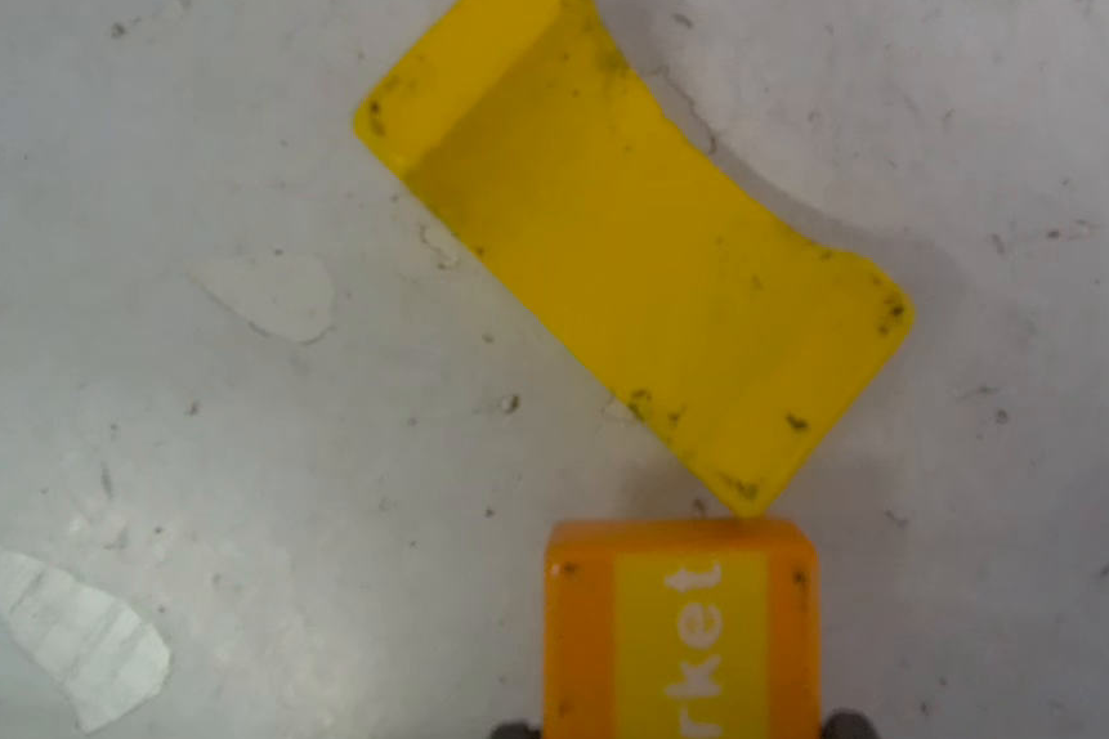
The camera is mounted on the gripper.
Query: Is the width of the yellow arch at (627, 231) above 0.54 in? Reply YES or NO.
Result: YES
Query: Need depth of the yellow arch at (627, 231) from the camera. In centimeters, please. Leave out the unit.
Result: 10.6
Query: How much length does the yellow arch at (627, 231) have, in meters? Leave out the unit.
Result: 0.058
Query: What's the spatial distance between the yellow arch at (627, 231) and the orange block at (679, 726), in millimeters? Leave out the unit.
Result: 51
